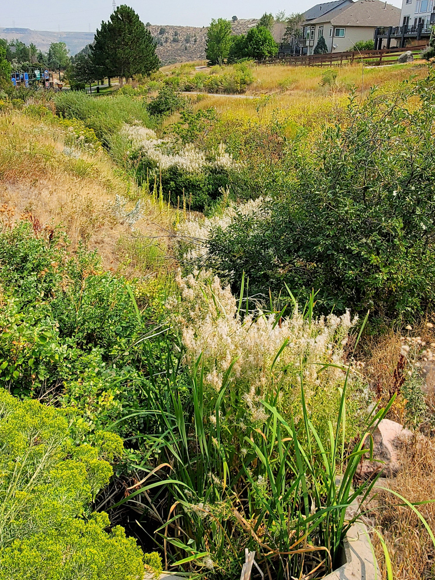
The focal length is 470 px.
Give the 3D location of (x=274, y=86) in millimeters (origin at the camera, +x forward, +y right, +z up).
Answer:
(24761, 3049, 10862)

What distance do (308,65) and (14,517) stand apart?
116 feet

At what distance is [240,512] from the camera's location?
2219mm

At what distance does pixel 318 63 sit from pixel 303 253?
33.3 m

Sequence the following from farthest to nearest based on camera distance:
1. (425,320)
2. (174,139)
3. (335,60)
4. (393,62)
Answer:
(335,60) > (393,62) > (174,139) > (425,320)

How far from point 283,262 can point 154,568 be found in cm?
302

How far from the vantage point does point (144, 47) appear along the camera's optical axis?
129ft

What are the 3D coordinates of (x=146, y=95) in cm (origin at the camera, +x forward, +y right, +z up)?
(2291, -351, 966)

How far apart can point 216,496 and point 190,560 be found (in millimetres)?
338

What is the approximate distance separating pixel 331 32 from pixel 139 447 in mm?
60770

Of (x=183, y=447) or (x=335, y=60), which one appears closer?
(x=183, y=447)

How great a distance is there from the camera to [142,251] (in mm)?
5420

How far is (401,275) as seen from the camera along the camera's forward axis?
3559mm

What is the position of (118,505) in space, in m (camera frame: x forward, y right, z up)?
(2.26, -0.48, -1.05)

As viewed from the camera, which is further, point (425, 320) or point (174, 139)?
point (174, 139)

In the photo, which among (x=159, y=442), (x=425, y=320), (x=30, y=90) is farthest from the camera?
(x=30, y=90)

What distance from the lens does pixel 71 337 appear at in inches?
117

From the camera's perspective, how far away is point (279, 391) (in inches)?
84.3

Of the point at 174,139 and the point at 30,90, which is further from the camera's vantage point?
the point at 30,90

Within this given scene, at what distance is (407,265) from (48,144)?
251 inches

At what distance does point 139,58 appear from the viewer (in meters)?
39.5

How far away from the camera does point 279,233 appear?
425cm

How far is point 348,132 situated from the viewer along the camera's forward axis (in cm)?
410
